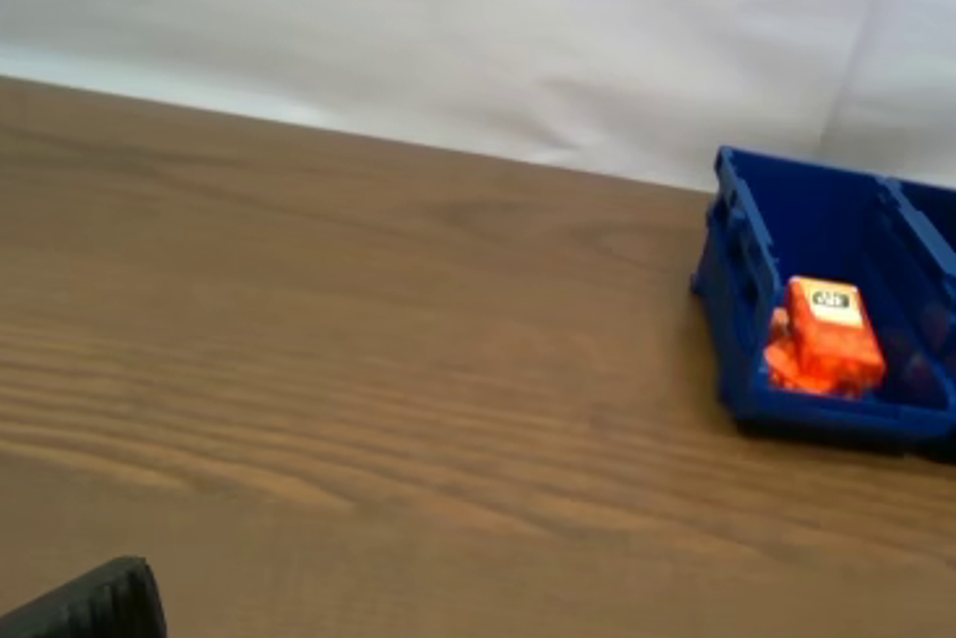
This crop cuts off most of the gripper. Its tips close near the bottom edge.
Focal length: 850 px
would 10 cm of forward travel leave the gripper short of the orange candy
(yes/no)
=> yes
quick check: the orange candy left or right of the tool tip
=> Right, I think.
